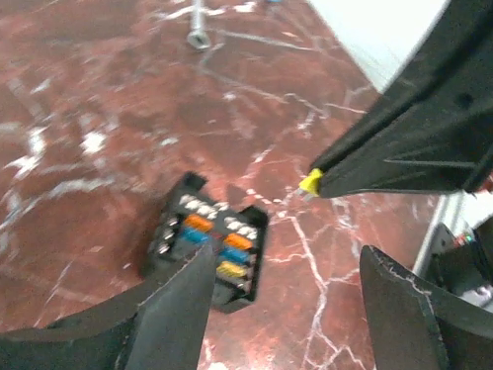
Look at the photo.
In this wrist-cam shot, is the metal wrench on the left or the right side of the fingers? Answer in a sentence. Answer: The side of the gripper that the metal wrench is on is the left.
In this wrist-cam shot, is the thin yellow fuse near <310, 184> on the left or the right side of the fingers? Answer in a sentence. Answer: The side of the gripper that the thin yellow fuse near <310, 184> is on is the right.
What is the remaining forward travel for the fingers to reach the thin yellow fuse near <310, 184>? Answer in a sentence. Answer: In the pointing direction, the distance still to close between the jaws and the thin yellow fuse near <310, 184> is 5.0 centimeters.
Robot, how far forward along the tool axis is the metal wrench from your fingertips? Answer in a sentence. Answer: Ignoring sideways offset, the metal wrench is ahead of the fingertips along the gripper's pointing direction by 33.8 centimeters.
